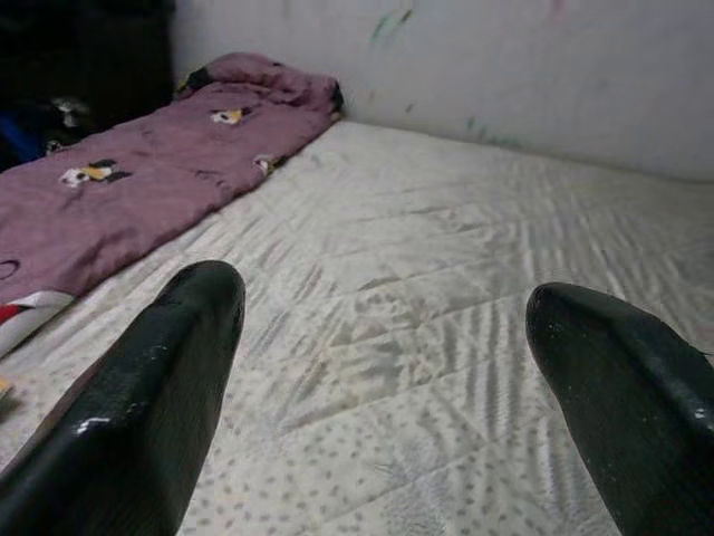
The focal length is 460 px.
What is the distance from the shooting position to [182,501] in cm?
7.3

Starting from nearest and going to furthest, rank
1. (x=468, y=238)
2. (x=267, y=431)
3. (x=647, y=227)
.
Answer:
(x=267, y=431) → (x=468, y=238) → (x=647, y=227)

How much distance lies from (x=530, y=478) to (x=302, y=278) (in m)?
0.40

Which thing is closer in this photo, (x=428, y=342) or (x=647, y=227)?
(x=428, y=342)

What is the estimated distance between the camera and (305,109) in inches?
51.64

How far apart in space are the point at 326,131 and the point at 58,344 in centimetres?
94.4

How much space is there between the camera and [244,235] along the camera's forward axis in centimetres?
78.2

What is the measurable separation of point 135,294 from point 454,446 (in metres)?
0.46

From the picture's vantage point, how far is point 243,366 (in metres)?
0.53

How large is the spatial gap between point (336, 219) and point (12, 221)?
0.52 m

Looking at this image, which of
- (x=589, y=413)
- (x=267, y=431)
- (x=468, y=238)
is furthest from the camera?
(x=468, y=238)

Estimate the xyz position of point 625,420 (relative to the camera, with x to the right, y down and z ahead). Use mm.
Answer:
(41, 23, 69)

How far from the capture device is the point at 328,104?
131.9cm

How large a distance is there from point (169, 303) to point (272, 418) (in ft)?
1.41

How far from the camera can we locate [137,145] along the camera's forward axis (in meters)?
1.00

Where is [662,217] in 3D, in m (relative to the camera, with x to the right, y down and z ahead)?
(0.692, -0.119, 1.034)

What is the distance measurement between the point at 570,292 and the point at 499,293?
642 mm

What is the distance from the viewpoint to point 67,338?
544 mm

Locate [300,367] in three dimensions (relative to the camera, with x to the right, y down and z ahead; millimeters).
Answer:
(-71, 118, 537)

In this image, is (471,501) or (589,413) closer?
(589,413)

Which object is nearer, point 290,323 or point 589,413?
point 589,413

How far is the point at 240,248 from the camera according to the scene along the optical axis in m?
0.74

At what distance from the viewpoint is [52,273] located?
0.59 meters
